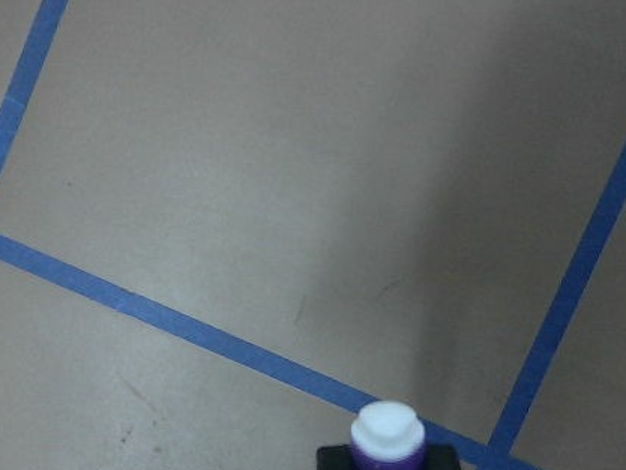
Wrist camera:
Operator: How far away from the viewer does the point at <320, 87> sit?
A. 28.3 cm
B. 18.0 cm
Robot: A
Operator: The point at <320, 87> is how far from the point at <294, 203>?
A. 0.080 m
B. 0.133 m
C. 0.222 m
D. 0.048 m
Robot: D
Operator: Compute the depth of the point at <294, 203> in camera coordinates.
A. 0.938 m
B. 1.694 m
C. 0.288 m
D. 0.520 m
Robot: C
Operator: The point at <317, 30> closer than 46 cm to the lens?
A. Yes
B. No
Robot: A
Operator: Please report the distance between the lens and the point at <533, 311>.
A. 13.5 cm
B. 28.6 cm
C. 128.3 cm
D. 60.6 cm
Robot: B
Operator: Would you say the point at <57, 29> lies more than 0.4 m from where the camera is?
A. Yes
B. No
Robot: B
